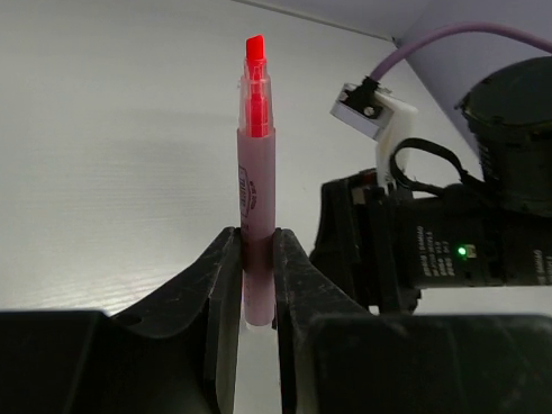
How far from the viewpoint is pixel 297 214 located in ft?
1.49

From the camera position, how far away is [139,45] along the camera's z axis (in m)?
0.48

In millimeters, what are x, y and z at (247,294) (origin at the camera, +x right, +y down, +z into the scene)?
(-9, 29, 148)

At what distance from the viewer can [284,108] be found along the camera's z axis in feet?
1.81

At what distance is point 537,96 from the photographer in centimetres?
18.5

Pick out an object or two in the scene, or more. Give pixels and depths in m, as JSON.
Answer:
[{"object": "highlighter", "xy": [255, 182], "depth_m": 0.128}]

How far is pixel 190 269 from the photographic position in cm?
10.5

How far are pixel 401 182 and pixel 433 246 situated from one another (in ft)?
0.15

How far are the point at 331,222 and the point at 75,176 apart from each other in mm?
215

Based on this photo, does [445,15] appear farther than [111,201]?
Yes

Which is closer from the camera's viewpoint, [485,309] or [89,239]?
[89,239]

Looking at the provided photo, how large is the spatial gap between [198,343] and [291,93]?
540 millimetres

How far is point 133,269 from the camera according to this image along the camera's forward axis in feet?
1.09

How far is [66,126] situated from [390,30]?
0.76m

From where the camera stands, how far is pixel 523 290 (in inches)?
23.24

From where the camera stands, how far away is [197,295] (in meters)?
0.09

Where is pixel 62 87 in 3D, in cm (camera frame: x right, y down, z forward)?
(-19.4, -10.9, 39.3)

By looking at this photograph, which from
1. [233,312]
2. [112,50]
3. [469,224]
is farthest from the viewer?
[112,50]
